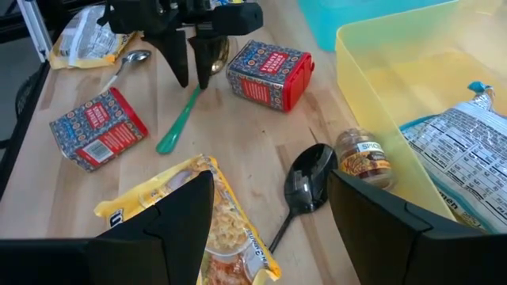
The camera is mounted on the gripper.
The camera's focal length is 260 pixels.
The red box is approximately 3.7 inches in width.
The distance from the camera to the red box is 11.5 inches.
